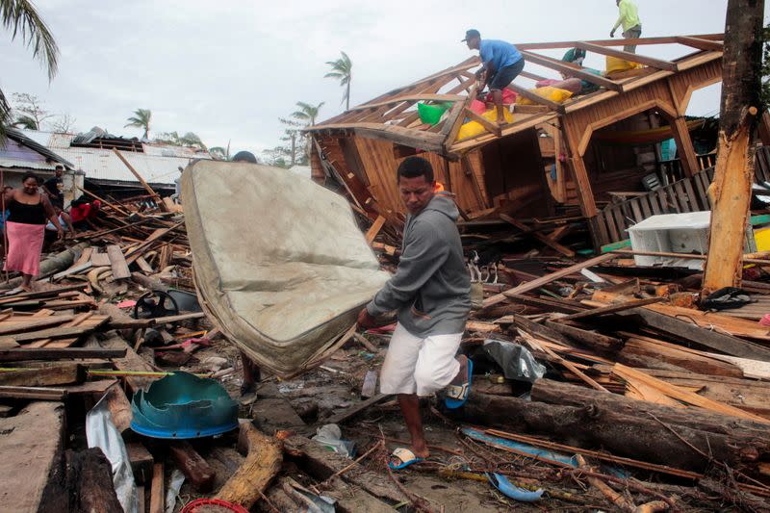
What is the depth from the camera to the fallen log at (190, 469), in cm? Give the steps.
Edges: (171, 441), (211, 489)
Physical size across the line of sight: about 36.8 cm
Size in the image = sqrt((211 - 171)^2 + (489 - 441)^2) = 62 px
Focal length: about 480 px
Distance = focal length * physical size / size in the image = 480 * 36.8 / 62 = 284.9 cm
